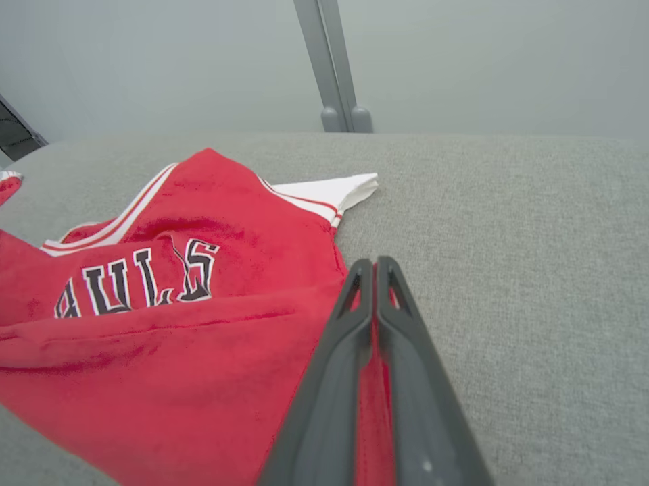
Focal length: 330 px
(1) Is the point at (589, 423) or is the point at (56, 34) the farther one from the camera?
a) the point at (56, 34)
b) the point at (589, 423)
Solution: a
(2) the depth at the point at (610, 387)?
a) 22.4 centimetres
b) 15.0 centimetres
Solution: b
(3) Which is the more distant of the point at (568, 24) and the point at (334, 185)?
a) the point at (334, 185)
b) the point at (568, 24)
Solution: b
(4) i need the depth for the point at (58, 194)
a) 266.6 centimetres
b) 42.9 centimetres
c) 145.0 centimetres
d) 78.8 centimetres
Solution: b
(5) Estimate depth: the point at (604, 45).
a) 297.2 centimetres
b) 83.3 centimetres
c) 157.4 centimetres
d) 44.1 centimetres
Solution: d
(6) How far from the point at (568, 24) is the point at (58, 194)?
a) 37.9 centimetres
b) 264.9 centimetres
c) 72.5 centimetres
d) 138.6 centimetres
Solution: c
